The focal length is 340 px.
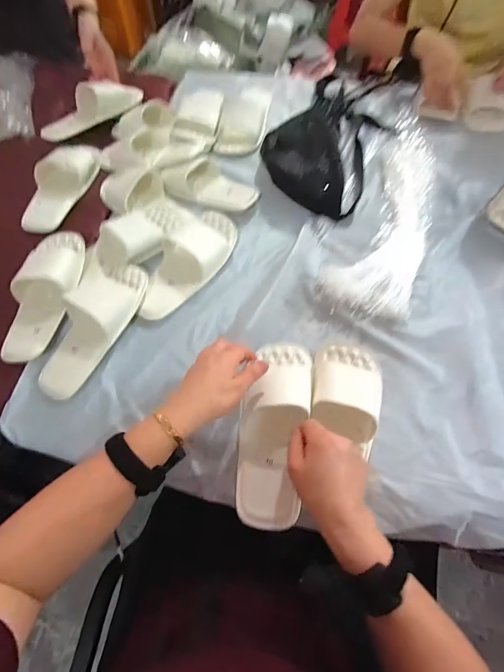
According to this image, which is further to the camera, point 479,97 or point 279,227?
point 479,97

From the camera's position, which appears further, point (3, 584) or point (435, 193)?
point (435, 193)

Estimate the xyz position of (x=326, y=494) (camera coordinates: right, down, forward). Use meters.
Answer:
(0.075, 0.159, 0.346)

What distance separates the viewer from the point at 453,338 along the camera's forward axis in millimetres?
528

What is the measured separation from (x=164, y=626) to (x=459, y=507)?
402 millimetres

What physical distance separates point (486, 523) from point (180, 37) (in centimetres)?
145.3

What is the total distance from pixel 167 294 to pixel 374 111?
0.64 metres

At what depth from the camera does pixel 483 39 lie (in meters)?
0.85

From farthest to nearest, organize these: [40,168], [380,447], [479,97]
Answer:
1. [479,97]
2. [40,168]
3. [380,447]

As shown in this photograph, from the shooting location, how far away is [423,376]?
50.8cm

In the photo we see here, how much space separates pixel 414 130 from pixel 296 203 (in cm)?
29.2

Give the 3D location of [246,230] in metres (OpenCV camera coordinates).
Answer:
(-0.011, -0.196, 0.637)

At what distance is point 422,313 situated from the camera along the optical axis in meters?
0.55

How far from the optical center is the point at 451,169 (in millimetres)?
709

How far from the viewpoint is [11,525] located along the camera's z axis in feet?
1.00

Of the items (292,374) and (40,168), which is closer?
(292,374)

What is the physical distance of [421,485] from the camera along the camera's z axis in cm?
42.9

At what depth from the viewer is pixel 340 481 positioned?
0.35m

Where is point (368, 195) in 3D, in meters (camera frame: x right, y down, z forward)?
(0.230, -0.276, 0.677)

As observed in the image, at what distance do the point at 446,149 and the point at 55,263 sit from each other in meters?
0.81

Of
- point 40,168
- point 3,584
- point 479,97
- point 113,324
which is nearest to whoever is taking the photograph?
point 3,584

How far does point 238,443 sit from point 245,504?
7.5cm

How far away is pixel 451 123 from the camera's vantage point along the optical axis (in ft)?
2.59
